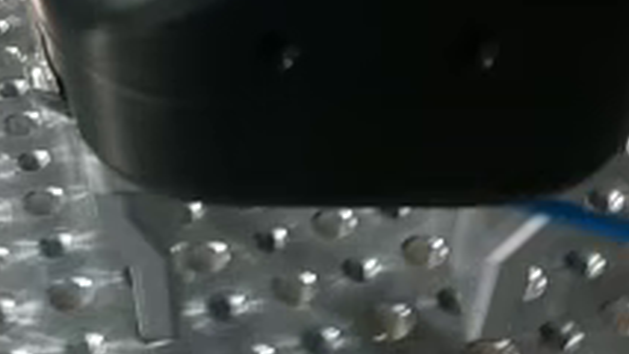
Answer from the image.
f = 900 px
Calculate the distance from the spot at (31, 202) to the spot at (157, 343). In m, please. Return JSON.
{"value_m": 0.05}
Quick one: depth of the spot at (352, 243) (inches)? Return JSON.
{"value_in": 7}
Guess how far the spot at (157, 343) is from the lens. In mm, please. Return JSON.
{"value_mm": 167}
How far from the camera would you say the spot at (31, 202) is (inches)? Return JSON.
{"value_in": 8}
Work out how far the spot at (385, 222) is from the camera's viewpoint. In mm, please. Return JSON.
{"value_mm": 191}
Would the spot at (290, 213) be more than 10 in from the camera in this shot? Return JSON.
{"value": false}
